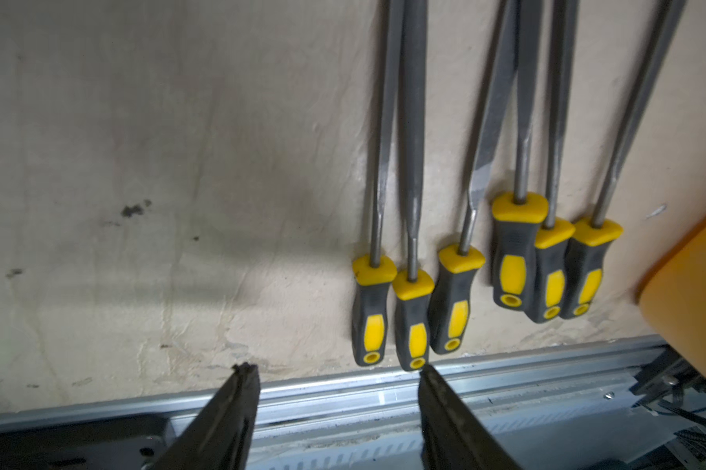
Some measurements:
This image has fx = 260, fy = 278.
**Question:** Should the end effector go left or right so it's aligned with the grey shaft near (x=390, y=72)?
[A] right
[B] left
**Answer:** A

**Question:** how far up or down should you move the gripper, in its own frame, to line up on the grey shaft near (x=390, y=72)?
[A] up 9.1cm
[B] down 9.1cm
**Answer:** A

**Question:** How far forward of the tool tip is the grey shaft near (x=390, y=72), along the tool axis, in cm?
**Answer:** 1.9cm

